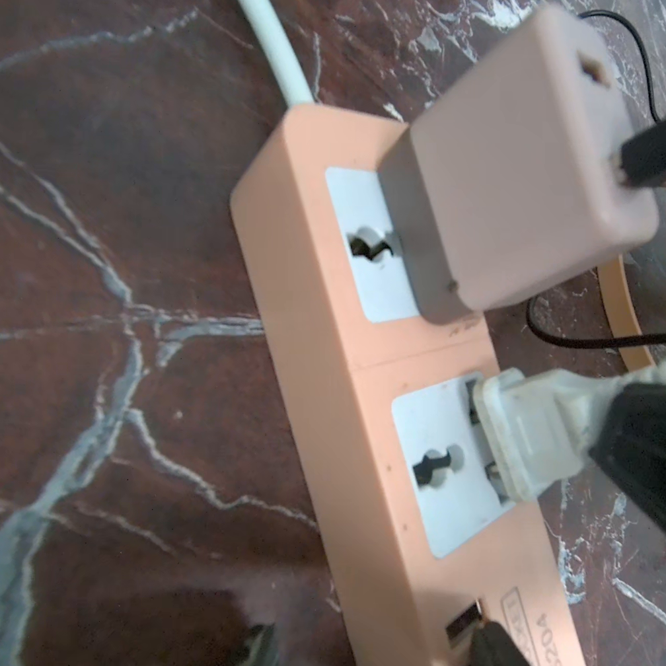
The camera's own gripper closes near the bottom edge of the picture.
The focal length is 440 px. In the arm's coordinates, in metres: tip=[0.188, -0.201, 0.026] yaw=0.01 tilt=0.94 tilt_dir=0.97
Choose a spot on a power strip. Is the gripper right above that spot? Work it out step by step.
Power strip: at (441, 557)
Spot straight below the gripper: (336, 628)
Error right in the picture ≈ 0.010 m
Error up in the picture ≈ 0.016 m
Picture right, in the arm's axes = (cos(yaw), sin(yaw)) = (cos(0.01), sin(0.01)) = (1.000, 0.010)
Picture up, in the arm's axes = (-sin(yaw), cos(yaw)) = (-0.010, 1.000)
Move = error right × picture right + error up × picture up = 0.010 × (1.000, 0.010) + 0.016 × (-0.010, 1.000) = (0.010, 0.016) m
Goal = tip + move = (0.188, -0.201) + (0.010, 0.016) = (0.198, -0.185) m
Distance to move = √(0.010² + 0.016²) = 0.019 m
Lined up (within 0.02 m)? 0.019 < 0.02, so yes
